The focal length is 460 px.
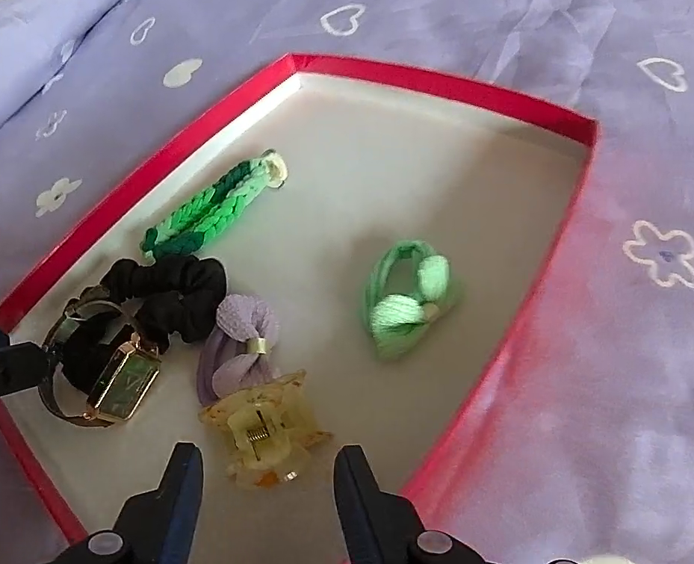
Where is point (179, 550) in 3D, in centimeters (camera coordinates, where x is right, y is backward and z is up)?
(-3.2, -7.6, -5.3)

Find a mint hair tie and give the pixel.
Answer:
(407, 304)

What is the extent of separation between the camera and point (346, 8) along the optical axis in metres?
0.334

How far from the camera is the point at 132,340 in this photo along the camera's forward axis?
16.5 cm

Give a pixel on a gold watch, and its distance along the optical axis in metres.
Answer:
[123, 382], 0.161 metres

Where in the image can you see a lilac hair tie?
(239, 352)

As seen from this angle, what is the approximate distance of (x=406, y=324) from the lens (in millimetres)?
167

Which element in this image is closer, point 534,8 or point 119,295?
point 119,295

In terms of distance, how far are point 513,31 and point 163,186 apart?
26.3 centimetres

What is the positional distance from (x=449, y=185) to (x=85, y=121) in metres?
0.319

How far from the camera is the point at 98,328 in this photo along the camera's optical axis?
0.617 ft

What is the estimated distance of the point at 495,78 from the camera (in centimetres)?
27.1

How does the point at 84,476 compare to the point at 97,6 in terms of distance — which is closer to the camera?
the point at 84,476

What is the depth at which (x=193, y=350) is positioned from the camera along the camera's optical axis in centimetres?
18.6

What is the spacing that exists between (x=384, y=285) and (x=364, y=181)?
0.245ft

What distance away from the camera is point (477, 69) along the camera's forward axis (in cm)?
27.9

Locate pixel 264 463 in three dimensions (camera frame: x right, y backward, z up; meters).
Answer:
(-0.024, -0.132, -0.056)

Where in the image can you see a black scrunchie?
[179,282]

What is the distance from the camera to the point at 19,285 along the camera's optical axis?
20.0 centimetres

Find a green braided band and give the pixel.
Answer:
(213, 211)

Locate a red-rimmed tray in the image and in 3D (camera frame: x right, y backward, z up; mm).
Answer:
(477,199), at (65, -218, 41)

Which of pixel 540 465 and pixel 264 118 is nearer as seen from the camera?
pixel 540 465

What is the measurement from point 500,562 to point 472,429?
0.150 ft
